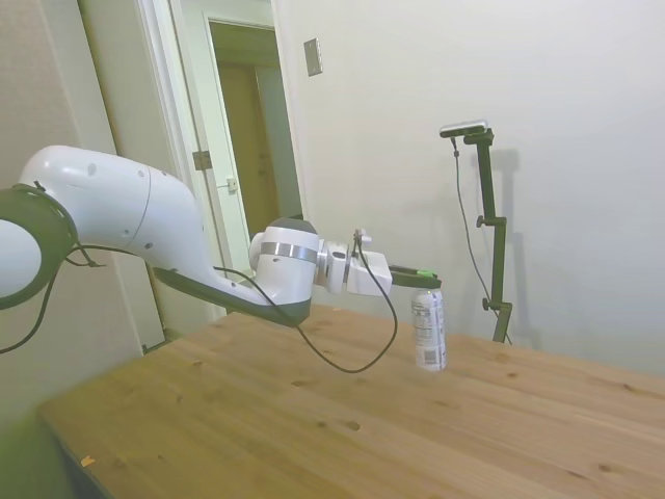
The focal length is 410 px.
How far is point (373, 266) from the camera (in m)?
0.731
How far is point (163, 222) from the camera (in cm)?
50.0
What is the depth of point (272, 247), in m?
0.653
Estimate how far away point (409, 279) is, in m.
0.746
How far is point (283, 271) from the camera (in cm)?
64.2
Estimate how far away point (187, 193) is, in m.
0.532
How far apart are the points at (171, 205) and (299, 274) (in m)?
0.226
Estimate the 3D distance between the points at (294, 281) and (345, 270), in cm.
10.1
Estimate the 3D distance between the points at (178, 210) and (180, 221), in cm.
1.4
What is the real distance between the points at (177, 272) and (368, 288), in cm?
30.2
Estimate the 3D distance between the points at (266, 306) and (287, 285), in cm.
4.5
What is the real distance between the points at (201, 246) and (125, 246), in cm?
9.0
